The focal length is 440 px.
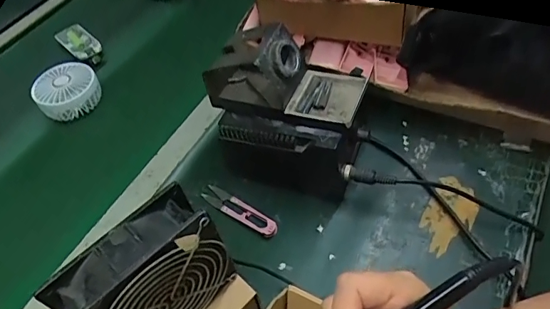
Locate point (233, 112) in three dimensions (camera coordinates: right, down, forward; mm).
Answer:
(-47, -47, 500)

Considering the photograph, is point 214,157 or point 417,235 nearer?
point 417,235

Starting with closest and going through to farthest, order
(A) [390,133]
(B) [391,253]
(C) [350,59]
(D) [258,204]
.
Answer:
(B) [391,253] < (D) [258,204] < (A) [390,133] < (C) [350,59]

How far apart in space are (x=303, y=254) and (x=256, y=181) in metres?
0.10

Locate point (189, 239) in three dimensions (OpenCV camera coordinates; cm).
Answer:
(-6.3, 6.2, 32.4)

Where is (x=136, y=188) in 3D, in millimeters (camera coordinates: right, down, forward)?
(-171, 42, 549)

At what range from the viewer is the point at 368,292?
266 millimetres

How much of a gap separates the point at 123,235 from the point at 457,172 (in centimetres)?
37.6

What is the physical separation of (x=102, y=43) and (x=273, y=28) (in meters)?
0.44

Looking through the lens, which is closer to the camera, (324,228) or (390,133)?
(324,228)

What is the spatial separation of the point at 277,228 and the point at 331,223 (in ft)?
0.20

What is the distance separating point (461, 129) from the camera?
1.798 feet

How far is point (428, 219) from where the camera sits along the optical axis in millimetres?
478

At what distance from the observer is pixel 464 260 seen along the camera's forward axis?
44.9cm

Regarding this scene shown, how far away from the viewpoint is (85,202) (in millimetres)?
532

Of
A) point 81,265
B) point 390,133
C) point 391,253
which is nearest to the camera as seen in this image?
point 81,265

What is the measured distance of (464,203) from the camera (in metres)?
0.47

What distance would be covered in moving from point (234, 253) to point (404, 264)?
17.9 cm

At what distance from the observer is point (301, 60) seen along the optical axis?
1.561 feet

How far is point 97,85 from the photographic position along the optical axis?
0.66 m

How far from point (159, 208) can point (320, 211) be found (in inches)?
8.93

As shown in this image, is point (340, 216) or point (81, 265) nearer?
point (81, 265)

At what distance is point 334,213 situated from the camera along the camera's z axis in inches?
19.92
